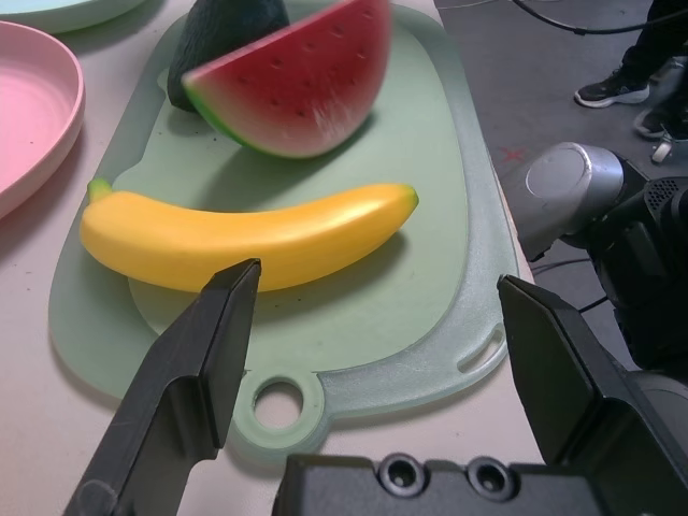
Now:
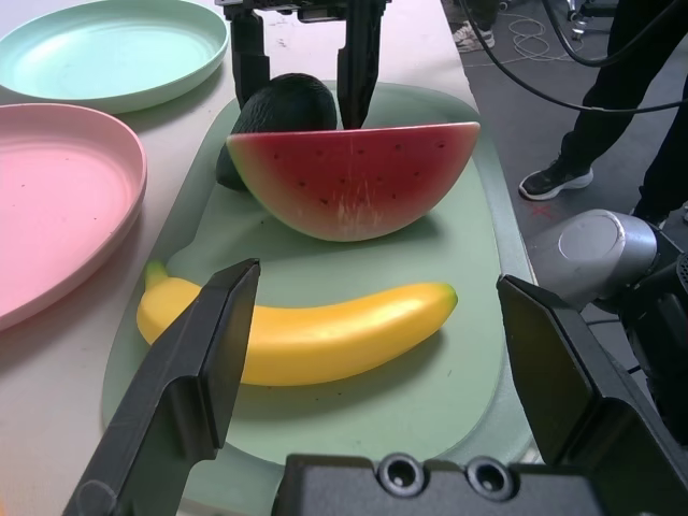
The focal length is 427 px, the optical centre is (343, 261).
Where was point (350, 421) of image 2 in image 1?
[312, 325]
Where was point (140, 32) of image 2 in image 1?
out of view
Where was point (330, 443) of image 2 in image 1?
[292, 346]
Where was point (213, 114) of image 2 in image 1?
[159, 33]
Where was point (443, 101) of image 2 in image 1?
[405, 18]
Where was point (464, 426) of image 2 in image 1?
[427, 323]
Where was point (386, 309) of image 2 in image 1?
[344, 207]
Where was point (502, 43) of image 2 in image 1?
out of view
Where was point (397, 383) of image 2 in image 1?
[359, 287]
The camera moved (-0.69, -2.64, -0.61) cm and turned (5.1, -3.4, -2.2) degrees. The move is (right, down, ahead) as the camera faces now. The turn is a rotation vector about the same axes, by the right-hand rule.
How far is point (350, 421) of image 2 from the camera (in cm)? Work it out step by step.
Match in image 1: (312, 325)
Lens distortion: small
Corrected for the turn = (312, 325) rotated by (-5.1, 3.4, 2.2) degrees = (334, 363)
Parallax in y = 363 − 421 = -58 px
Pixels from centre = 363 − 261 = 102 px
Depth = (focal length × move down − pixels from centre × move ahead) ÷ parallax = (427 × (-2.64) − 102 × (-0.61)) ÷ (-58) = (-1127.28 − (-62.22)) ÷ (-58) = -1065.06 ÷ (-58) = 18.4 cm
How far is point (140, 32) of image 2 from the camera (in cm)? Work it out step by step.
Match in image 1: out of view, so can't triangulate
Estimated depth ≈ 41.2 cm
